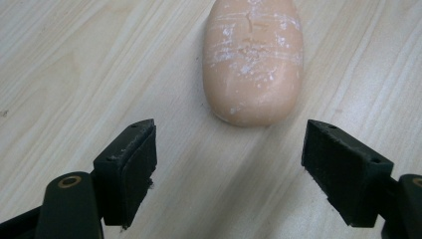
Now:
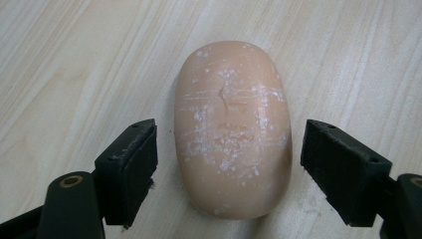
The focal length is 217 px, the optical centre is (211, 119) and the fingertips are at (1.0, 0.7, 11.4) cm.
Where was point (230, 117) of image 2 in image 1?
[253, 34]
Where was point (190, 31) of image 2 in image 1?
out of view
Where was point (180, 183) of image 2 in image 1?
[201, 100]
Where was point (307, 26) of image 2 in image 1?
out of view
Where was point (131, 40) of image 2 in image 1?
out of view
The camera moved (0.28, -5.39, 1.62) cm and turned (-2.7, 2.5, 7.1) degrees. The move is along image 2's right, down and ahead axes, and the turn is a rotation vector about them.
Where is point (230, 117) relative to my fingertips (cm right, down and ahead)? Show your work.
Same point in image 1: (253, 34)
Lens distortion: small
Corrected for the turn = (253, 34) rotated by (2.7, -2.5, -7.1) degrees = (232, 19)
Disparity in y = 19 - 117 = -98 px
Pixels from centre = 19 - 119 = -100 px
Depth = (focal length * move down - pixels from centre * move ahead) / disparity = (217 * (-5.39) - (-100) * 1.62) / (-98) = (-1169.63 - (-162)) / (-98) = -1007.63 / (-98) = 10.3 cm
Right of the camera = (x - centre x) * depth / focal length = (230 - 211) * 10.3 / 217 = 0.9 cm
Down from the camera = (y - centre y) * depth / focal length = (117 - 119) * 10.3 / 217 = -0.1 cm
From the fingertips = (right, down, depth) - fingertips = (0.9, -0.1, 10.3) - (1.0, 0.7, 11.4) = (-0.1, -0.8, -1.1) cm
Would closing now pinch that exact spot? maybe
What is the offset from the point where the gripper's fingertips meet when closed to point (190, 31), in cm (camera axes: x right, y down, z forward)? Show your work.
Same point in image 1: out of view, so can't triangulate
Estimated depth ≈ 14.0 cm
Right of the camera = (x - centre x) * depth / focal length = (190 - 211) * 14.0 / 217 = -1.4 cm
Down from the camera = (y - centre y) * depth / focal length = (31 - 119) * 14.0 / 217 = -5.7 cm
From the fingertips = (right, down, depth) - fingertips = (-1.4, -5.7, 14.0) - (1.0, 0.7, 11.4) = (-2.4, -6.4, 2.6) cm
Would closing now pinch that exact spot? no
